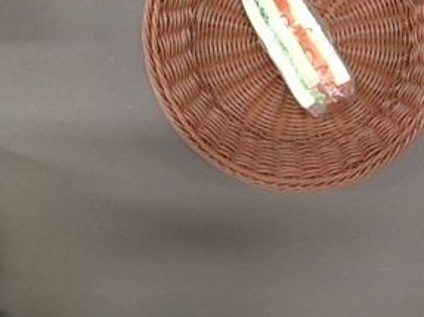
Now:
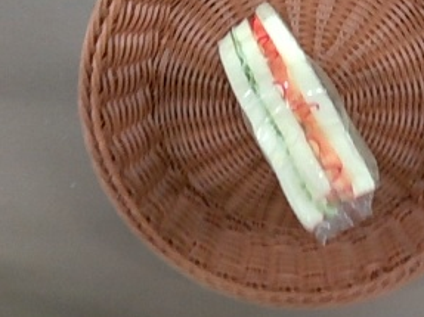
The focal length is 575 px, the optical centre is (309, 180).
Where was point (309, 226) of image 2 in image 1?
[306, 106]
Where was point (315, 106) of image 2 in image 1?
[309, 30]
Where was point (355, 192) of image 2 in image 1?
[337, 82]
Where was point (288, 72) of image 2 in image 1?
[290, 8]
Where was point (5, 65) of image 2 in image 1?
[83, 15]
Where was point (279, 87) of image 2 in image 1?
[284, 19]
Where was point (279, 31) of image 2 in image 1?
out of view
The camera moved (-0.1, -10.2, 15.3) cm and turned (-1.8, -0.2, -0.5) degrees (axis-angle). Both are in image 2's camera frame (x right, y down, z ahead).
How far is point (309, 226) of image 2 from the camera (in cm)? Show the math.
Same point in image 1: (306, 106)
Lens distortion: small
Corrected for the turn = (306, 106) rotated by (1.8, 0.2, 0.5) degrees = (309, 88)
Shift in y = 88 - 226 = -138 px
Pixels from centre = 88 - 180 = -92 px
Depth = (focal length · move down - pixels from centre · move ahead) / shift = (575 · (-10.2) - (-92) · 15.3) / (-138) = (-5865 - (-1407.6)) / (-138) = -4457.4 / (-138) = 32.3 cm
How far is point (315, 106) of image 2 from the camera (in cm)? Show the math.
Same point in image 1: (309, 30)
Lens distortion: small
Corrected for the turn = (309, 30) rotated by (1.8, 0.2, 0.5) degrees = (312, 11)
Shift in y = 11 - 106 = -95 px
Pixels from centre = 11 - 180 = -169 px
Depth = (focal length · move down - pixels from centre · move ahead) / shift = (575 · (-10.2) - (-169) · 15.3) / (-95) = (-5865 - (-2585.7)) / (-95) = -3279.3 / (-95) = 34.5 cm
